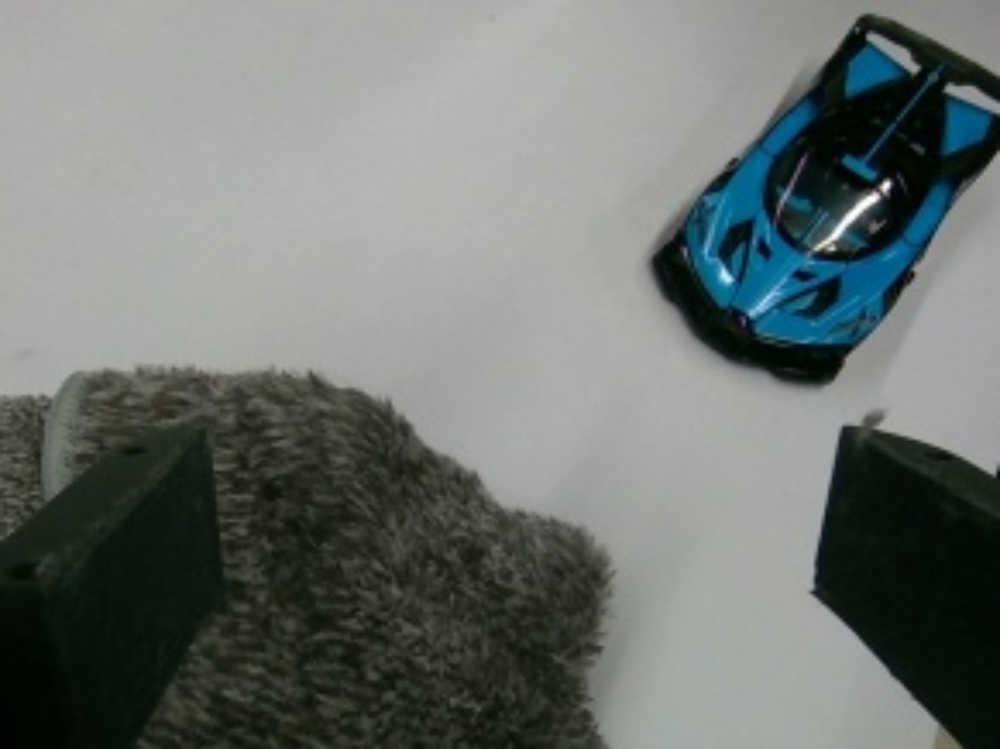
need width of the blue toy car near <795, 249>
Use a full sentence.
=> From the image, the width of the blue toy car near <795, 249> is estimated at 2.4 in.
Pick the farther one: the grey fuzzy cloth near <376, 699> or the blue toy car near <795, 249>. Use a full sentence.
=> Comparing the blue toy car near <795, 249> and the grey fuzzy cloth near <376, 699>, the more distant object is the blue toy car.
